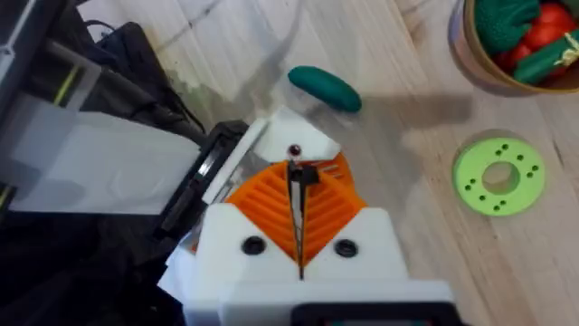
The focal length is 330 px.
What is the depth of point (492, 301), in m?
0.400
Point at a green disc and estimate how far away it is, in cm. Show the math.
Position in the image: (503, 198)
Edges: (498, 138), (498, 215)
Span in the image = 215 - 138 = 77 px
Actual span ≈ 8.6 cm
Distance = focal length × actual span / span in the image = 330 × 8.6 / 77 = 36.9 cm
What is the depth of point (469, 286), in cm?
40.2
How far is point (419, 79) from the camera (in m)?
0.374
